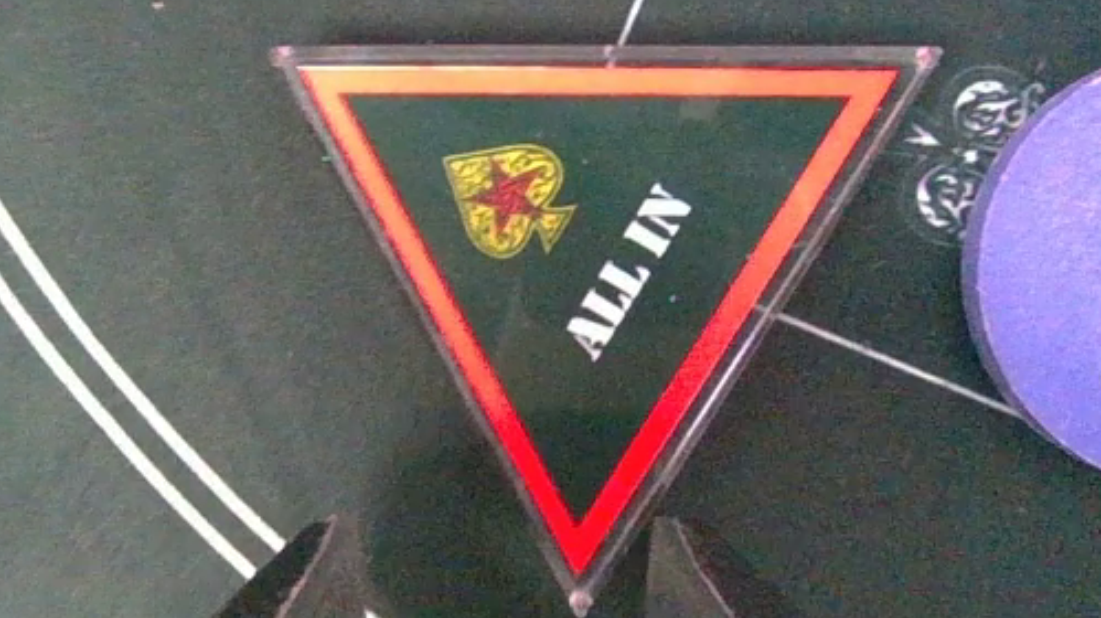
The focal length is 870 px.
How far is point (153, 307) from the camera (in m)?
0.106
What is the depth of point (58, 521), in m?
0.109
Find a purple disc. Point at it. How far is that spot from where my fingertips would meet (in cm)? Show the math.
Where the fingertips would meet: at (505, 563), depth ≈ 9.6 cm
Purple disc: at (1080, 243), depth ≈ 8.9 cm
Ahead = object depth - fingertip depth = 8.9 - 9.6 = -0.7 cm
Right of the fingertips ≈ 6.0 cm
Down from the fingertips ≈ -3.5 cm
Total distance = sqrt(ahead^2 + right^2 + down^2) = sqrt((-0.7)^2 + 6.0^2 + (-3.5)^2) = 7.0 cm
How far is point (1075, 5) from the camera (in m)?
0.092
